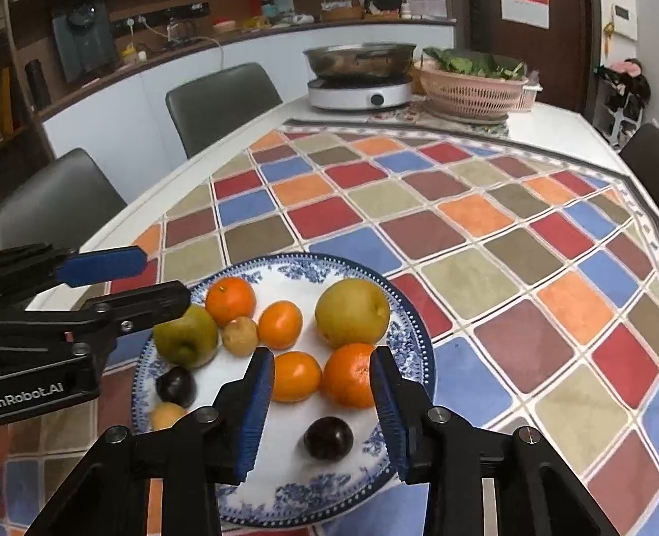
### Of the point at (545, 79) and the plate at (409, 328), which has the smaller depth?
the plate at (409, 328)

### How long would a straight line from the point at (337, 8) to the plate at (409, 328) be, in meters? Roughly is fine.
about 2.01 m

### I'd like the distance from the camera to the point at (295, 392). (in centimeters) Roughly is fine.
about 18 cm

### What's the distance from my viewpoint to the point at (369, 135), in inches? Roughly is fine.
about 20 in

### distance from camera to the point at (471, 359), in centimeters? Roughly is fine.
about 20 cm

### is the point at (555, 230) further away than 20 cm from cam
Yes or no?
yes

